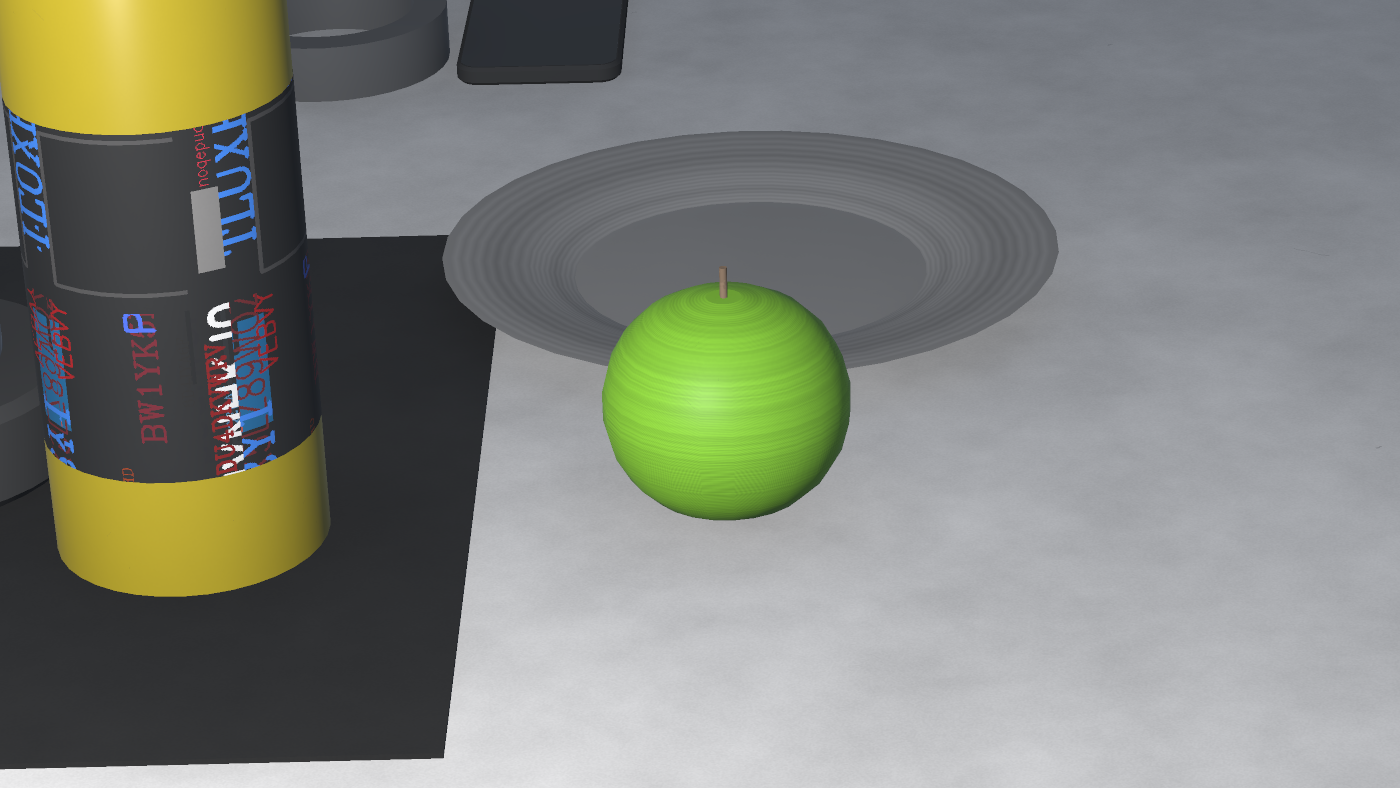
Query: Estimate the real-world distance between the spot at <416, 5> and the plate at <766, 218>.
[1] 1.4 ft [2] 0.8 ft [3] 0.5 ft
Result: 2
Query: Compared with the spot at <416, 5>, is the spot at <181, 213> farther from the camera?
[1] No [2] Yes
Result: 1
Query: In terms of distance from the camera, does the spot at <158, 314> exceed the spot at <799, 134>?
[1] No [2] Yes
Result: 1
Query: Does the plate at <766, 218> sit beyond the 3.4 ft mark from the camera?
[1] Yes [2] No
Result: 1
